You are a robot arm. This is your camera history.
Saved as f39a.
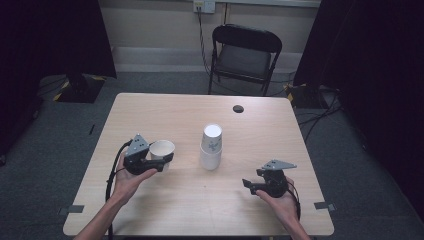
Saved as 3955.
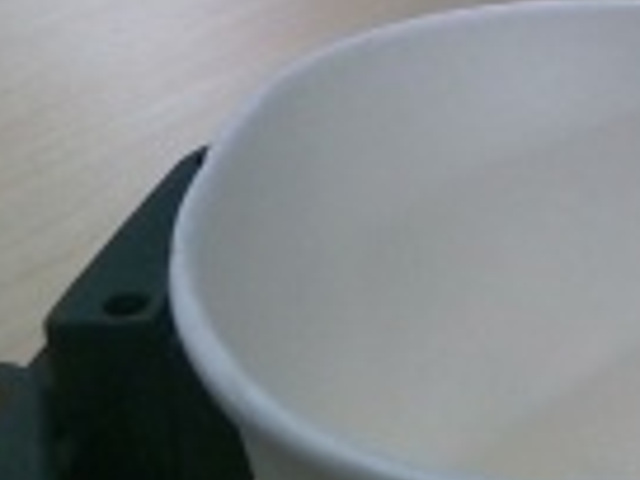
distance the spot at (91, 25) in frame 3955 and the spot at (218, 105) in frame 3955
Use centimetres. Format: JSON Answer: {"result_cm": 5.8}
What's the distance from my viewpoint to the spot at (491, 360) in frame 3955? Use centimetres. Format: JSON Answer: {"result_cm": 10.4}
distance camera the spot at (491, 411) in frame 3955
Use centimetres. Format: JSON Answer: {"result_cm": 10.7}
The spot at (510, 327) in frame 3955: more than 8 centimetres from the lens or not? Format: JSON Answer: {"result": true}
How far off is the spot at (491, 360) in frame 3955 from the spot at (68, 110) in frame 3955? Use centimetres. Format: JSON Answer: {"result_cm": 21.7}
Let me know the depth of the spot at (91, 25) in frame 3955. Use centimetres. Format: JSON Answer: {"result_cm": 32.3}
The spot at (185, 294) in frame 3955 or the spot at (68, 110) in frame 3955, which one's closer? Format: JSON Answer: {"result": "spot at (185, 294) in frame 3955"}
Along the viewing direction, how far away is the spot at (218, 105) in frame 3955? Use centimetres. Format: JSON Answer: {"result_cm": 29.3}
